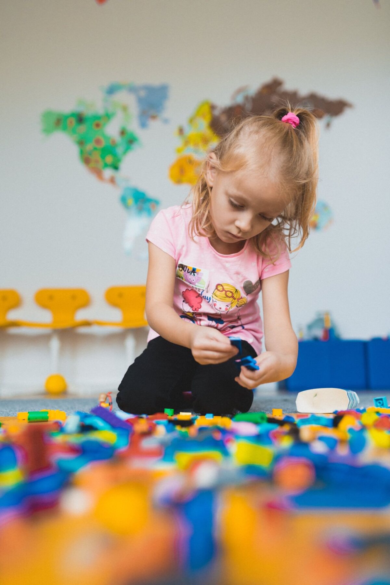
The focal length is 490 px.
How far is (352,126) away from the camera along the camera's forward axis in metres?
2.91

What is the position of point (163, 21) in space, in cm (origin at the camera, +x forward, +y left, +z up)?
(293, 19, 163)

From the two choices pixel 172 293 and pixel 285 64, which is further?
pixel 285 64

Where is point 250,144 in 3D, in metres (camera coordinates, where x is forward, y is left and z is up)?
(0.92, -0.10, 0.28)

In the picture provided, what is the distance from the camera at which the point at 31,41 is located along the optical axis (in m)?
2.91

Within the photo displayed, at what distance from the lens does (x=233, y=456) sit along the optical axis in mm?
515

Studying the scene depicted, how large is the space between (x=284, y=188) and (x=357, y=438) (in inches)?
19.1

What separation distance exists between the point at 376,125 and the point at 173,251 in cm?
232

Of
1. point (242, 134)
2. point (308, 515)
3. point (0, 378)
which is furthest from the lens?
point (0, 378)

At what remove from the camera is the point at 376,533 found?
323 mm

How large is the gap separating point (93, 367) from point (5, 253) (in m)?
0.83

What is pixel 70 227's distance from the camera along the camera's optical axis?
2.86 metres

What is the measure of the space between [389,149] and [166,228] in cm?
229

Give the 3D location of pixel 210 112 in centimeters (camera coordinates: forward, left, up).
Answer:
(290, -9, 107)

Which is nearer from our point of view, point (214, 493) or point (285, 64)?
point (214, 493)

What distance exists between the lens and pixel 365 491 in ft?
1.32

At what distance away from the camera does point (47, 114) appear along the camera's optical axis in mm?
2893

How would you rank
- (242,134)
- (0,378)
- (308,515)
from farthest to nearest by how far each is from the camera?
(0,378), (242,134), (308,515)

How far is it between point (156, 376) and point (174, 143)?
2.09 m

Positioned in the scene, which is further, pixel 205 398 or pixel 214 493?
pixel 205 398

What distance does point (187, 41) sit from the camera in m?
2.94

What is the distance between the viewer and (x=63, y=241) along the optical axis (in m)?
2.85

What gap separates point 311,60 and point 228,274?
2.34 meters
